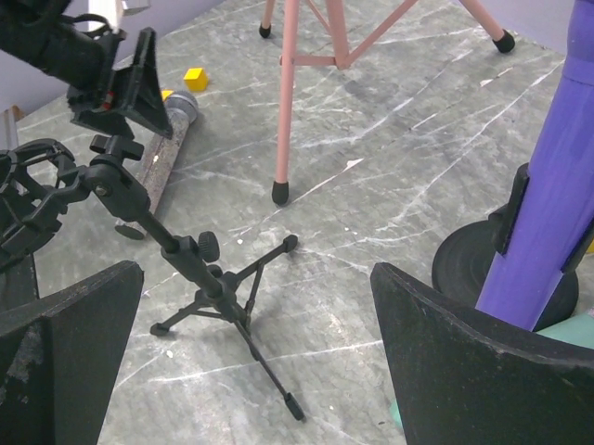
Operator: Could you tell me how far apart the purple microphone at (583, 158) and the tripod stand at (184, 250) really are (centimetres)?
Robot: approx. 21.4 cm
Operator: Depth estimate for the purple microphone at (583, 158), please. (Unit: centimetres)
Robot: approx. 17.5 cm
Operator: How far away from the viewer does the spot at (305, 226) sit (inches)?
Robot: approx. 17.9 in
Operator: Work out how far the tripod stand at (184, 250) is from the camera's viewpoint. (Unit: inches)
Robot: approx. 10.1 in
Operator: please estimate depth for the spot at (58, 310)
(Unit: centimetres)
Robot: approx. 9.2 cm
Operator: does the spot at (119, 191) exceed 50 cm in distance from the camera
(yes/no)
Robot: no
